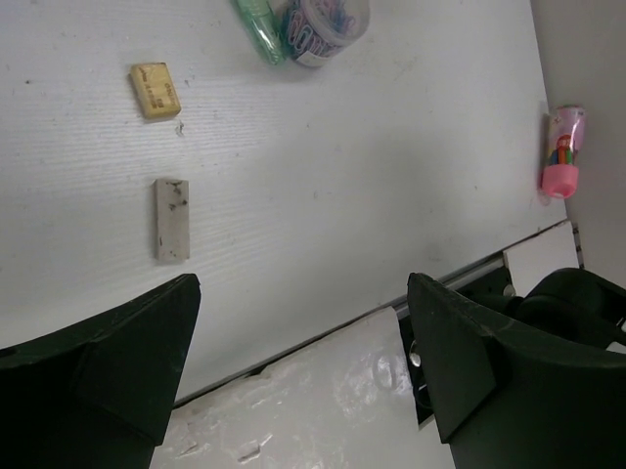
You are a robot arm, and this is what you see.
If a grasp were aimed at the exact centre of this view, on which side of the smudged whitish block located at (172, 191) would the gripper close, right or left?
right
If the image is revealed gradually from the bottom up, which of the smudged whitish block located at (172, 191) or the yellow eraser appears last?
the yellow eraser
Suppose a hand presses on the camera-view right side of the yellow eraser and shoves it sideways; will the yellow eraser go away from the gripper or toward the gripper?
away from the gripper
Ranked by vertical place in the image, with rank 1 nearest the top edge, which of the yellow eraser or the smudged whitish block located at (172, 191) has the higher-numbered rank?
the smudged whitish block
